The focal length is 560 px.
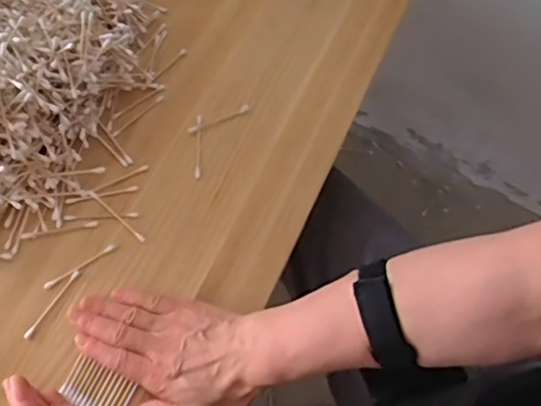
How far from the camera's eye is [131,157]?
52.6 centimetres

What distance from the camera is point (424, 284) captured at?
390 mm

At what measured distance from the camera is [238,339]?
1.471 ft

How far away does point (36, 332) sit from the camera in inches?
18.35

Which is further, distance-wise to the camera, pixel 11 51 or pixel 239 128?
pixel 239 128

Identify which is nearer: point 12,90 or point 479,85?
point 12,90

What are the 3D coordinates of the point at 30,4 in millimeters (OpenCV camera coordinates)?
(-239, -198, 508)

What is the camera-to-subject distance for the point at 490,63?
75.1 centimetres

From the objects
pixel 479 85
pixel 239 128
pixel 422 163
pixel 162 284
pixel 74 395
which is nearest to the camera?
pixel 74 395

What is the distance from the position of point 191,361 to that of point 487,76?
550 mm

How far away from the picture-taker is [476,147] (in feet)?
3.03

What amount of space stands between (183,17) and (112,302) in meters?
0.30

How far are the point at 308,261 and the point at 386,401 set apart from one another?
0.15 metres

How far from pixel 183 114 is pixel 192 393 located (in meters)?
0.26

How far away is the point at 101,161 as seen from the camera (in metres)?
0.52

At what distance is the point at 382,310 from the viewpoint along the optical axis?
0.40 metres

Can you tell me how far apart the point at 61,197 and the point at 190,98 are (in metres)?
0.16

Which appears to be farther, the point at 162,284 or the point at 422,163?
the point at 422,163

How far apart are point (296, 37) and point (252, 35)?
4.6cm

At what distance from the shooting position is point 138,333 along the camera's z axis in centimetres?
46.2

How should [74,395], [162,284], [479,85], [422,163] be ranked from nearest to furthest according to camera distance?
[74,395]
[162,284]
[479,85]
[422,163]

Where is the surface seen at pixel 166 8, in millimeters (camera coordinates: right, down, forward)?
(-113, -210, 575)

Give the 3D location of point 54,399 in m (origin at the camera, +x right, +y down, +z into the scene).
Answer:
(-0.171, 0.152, 0.438)
